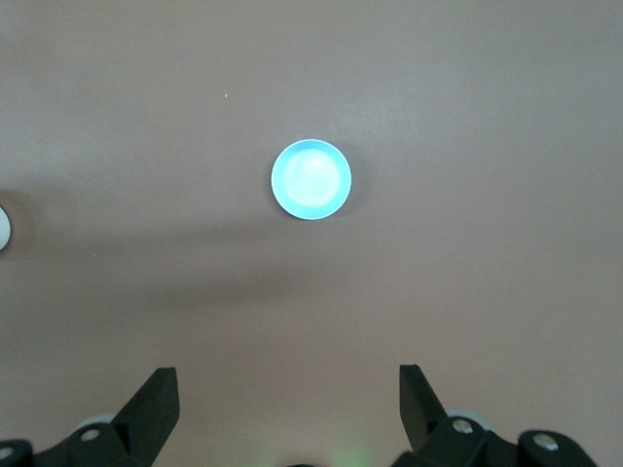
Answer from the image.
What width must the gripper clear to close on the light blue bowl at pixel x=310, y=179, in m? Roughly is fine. 0.12 metres
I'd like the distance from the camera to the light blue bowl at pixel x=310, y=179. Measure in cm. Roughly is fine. 59 centimetres
